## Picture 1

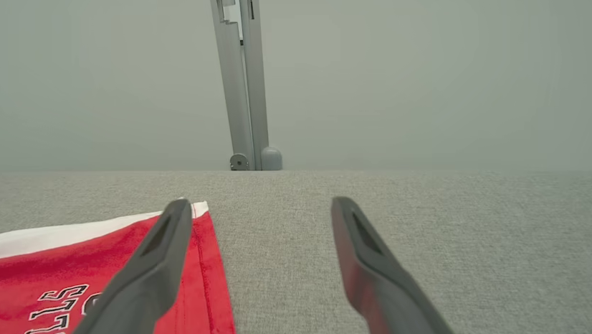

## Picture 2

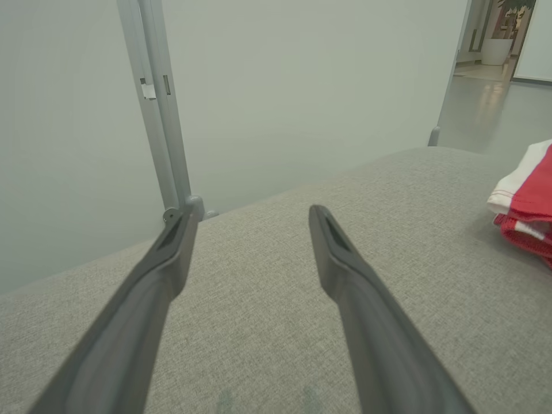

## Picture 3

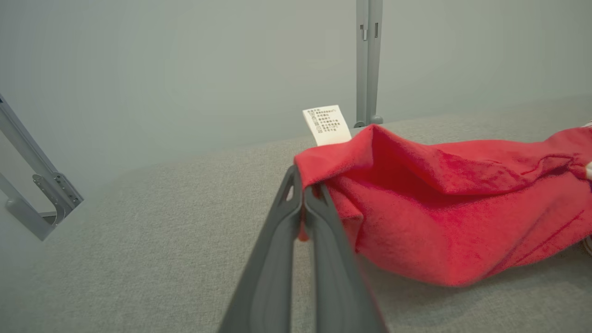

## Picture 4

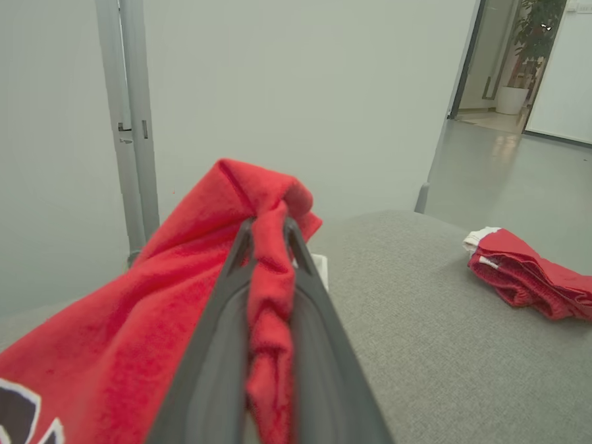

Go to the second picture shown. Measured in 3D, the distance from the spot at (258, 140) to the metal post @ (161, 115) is 9.2 inches.
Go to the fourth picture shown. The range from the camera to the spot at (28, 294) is 21.1 inches.
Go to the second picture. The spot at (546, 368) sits 7.2 inches from the camera.
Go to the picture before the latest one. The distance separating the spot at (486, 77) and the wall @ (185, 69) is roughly 34.0 inches.
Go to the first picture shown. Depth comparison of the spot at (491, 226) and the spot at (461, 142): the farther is the spot at (461, 142).
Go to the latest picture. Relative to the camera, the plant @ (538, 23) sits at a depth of 145.1 inches.
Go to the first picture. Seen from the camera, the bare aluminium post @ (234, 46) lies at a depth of 22.6 inches.
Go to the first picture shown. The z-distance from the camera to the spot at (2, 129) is 26.3 inches.
